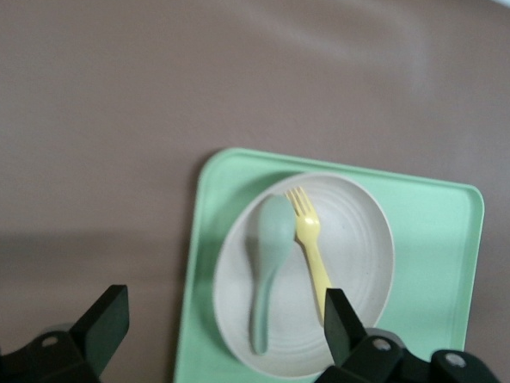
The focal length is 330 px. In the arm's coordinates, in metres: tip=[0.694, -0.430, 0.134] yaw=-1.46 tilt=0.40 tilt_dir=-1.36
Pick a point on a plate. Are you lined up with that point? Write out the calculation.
Plate: pixel (357, 228)
Going straight down, the gripper lands at: (175, 246)
Error right in the picture ~ 0.174 m
Error up in the picture ~ 0.004 m
Picture right, in the arm's axes = (cos(yaw), sin(yaw)) = (cos(-1.46), sin(-1.46)) = (0.111, -0.994)
Picture up, in the arm's axes = (-sin(yaw), cos(yaw)) = (0.994, 0.111)
Move = error right * picture right + error up * picture up = 0.174 * (0.111, -0.994) + 0.004 * (0.994, 0.111) = (0.023, -0.173) m
Target = tip + move = (0.694, -0.430) + (0.023, -0.173) = (0.717, -0.603) m
Distance to move = sqrt(0.023**2 + (-0.173)**2) = 0.175 m
Lined up (within 0.02 m)? 0.175 >= 0.02, so no
